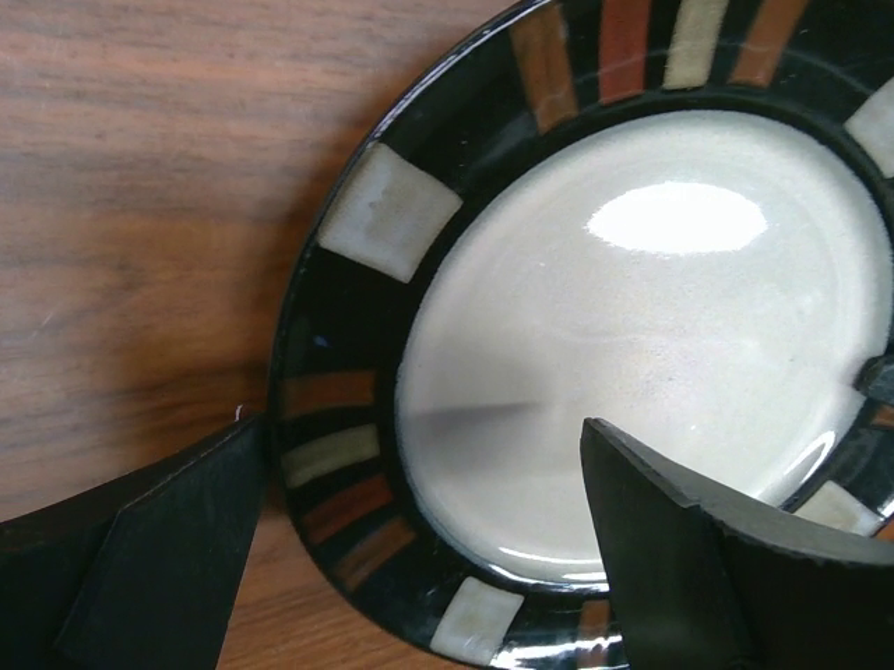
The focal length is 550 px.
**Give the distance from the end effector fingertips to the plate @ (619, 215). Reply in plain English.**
Measured from the fingertips, the plate @ (619, 215) is 8.0 centimetres away.

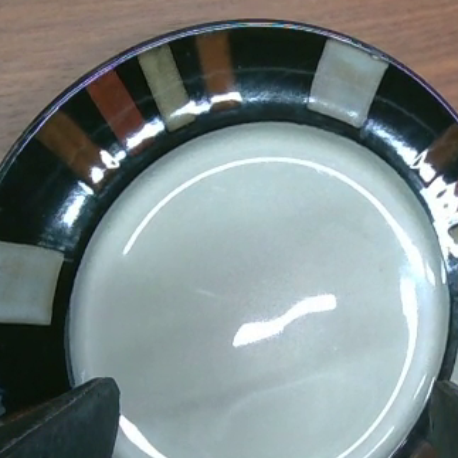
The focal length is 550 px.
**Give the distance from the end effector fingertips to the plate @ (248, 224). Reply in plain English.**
Measured from the fingertips, the plate @ (248, 224) is 8.5 centimetres away.

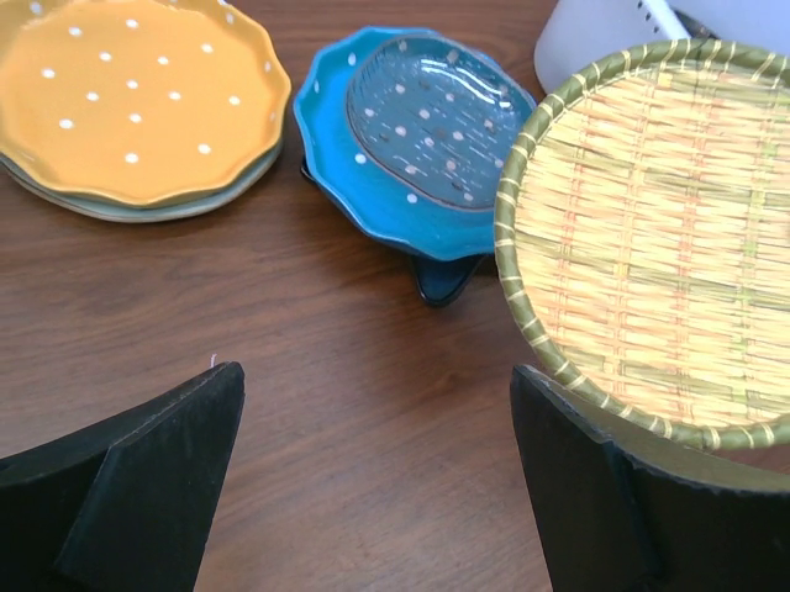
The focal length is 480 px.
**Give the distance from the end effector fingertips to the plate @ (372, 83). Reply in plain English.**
Measured from the fingertips, the plate @ (372, 83) is 27.4 centimetres away.

